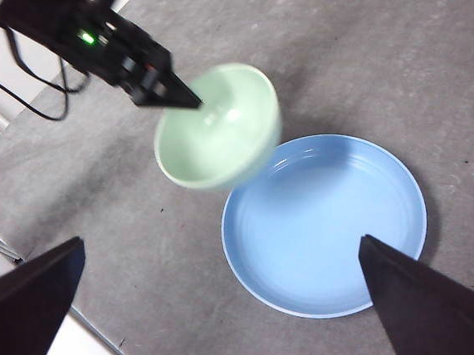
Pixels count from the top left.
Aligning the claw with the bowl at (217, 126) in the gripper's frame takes 0.6 centimeters left and 5.3 centimeters down.
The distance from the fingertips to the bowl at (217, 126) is 32.7 centimeters.
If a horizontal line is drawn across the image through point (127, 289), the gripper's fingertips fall above it.
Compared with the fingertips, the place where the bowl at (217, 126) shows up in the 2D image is higher.
